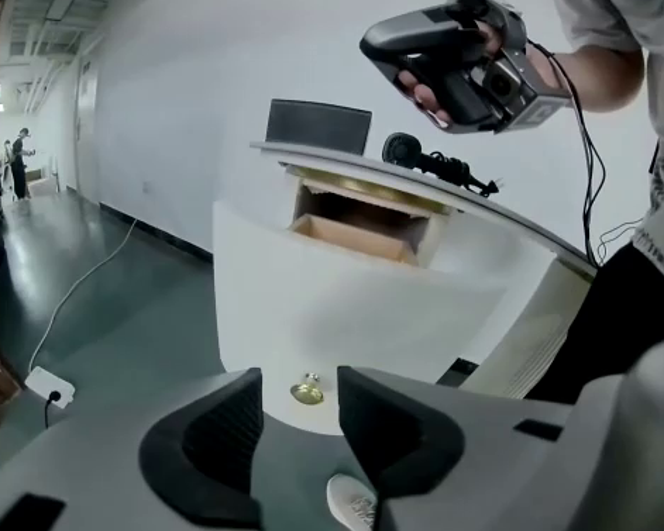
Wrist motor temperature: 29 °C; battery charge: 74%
**What distance separates the small brass knob at 306,388 from the camera? A rough figure will do.**
0.15m.

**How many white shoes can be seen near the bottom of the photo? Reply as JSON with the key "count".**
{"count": 1}

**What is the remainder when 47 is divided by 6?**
The remainder is 5.

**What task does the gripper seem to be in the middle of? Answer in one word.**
Opening

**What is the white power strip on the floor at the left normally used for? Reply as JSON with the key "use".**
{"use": "supplying electricity to plugged-in devices"}

**Please report the distance between the lens and pixel 158,221. A rough figure will do.**
1.26m.

**Tell me how far into the scene pixel 134,154 sits, measured from the camera. A rough figure will do.**
1.10m.

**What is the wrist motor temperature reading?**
29 °C

